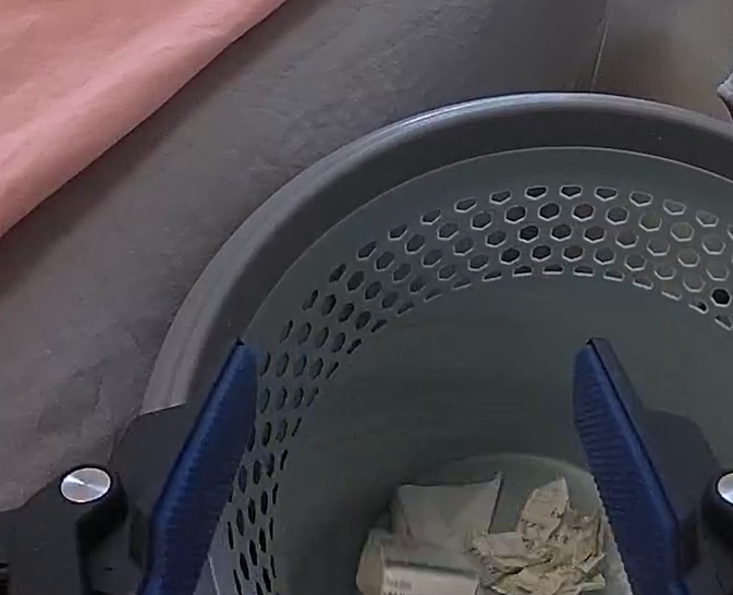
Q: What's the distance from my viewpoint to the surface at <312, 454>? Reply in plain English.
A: The distance from the camera to the surface at <312, 454> is 271 mm.
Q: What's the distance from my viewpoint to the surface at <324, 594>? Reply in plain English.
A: The distance from the camera to the surface at <324, 594> is 307 mm.
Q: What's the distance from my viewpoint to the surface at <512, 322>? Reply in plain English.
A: The distance from the camera to the surface at <512, 322> is 310 mm.
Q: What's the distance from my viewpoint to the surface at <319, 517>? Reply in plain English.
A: The distance from the camera to the surface at <319, 517> is 296 mm.
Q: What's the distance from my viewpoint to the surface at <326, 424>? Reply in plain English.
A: The distance from the camera to the surface at <326, 424> is 277 mm.
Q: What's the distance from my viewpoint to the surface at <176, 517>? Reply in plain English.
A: The distance from the camera to the surface at <176, 517> is 81 mm.
